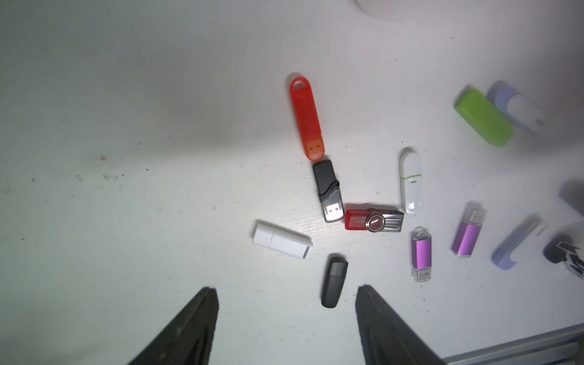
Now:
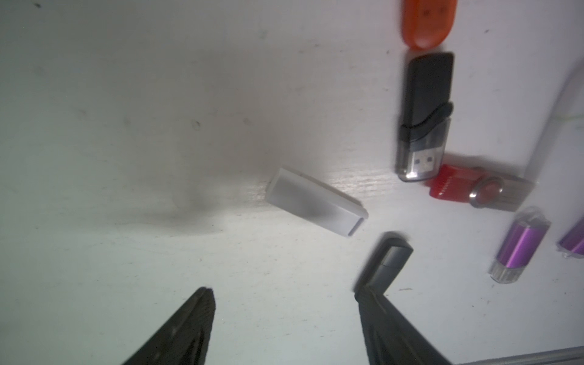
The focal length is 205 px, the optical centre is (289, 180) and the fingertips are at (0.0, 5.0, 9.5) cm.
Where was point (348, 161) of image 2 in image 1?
[295, 214]
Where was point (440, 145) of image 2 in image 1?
[340, 201]
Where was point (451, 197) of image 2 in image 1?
[358, 228]
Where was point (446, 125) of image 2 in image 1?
[339, 191]
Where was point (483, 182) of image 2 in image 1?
[370, 218]
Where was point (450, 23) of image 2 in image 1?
[323, 149]
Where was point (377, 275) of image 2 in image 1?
[331, 284]
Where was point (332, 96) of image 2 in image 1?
[279, 185]
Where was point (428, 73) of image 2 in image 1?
[320, 170]
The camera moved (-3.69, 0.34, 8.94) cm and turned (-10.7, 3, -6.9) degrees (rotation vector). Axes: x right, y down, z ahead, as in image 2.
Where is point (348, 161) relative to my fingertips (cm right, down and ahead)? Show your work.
Same point in image 1: (295, 214)
Lens distortion: small
With the camera's turn undone = (295, 214) rotated by (10.7, -3, 6.9) degrees = (282, 175)
Disparity in x = 282 - 348 = -66 px
Pixels from centre = 282 - 289 = -7 px
Depth = (focal length · move right - pixels from centre · move ahead) / disparity = (205 · (-3.69) - (-7) · 8.94) / (-66) = (-756.45 - (-62.58)) / (-66) = -693.87 / (-66) = 10.5 cm
Right of the camera = (x - centre x) · depth / focal length = (348 - 289) · 10.5 / 205 = 3.0 cm
Down from the camera = (y - centre y) · depth / focal length = (161 - 180) · 10.5 / 205 = -1.0 cm
From the fingertips = (right, down, depth) - fingertips = (3.0, -1.0, 10.5) - (0.0, 5.0, 9.5) = (3.0, -6.0, 1.0) cm
Between the fingers? no
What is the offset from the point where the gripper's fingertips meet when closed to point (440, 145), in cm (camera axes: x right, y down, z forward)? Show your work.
Same point in image 1: (340, 201)
Lens distortion: small
With the camera's turn undone = (340, 201) rotated by (10.7, -3, 6.9) degrees = (328, 168)
Disparity in x = 328 - 440 = -112 px
Pixels from centre = 328 - 289 = 39 px
Depth = (focal length · move right - pixels from centre · move ahead) / disparity = (205 · (-3.69) - 39 · 8.94) / (-112) = (-756.45 - 348.66) / (-112) = -1105.11 / (-112) = 9.9 cm
Right of the camera ≈ 7.4 cm
Down from the camera ≈ -1.5 cm
From the fingertips = (right, down, depth) - fingertips = (7.4, -1.5, 9.9) - (0.0, 5.0, 9.5) = (7.4, -6.5, 0.4) cm
Between the fingers? no
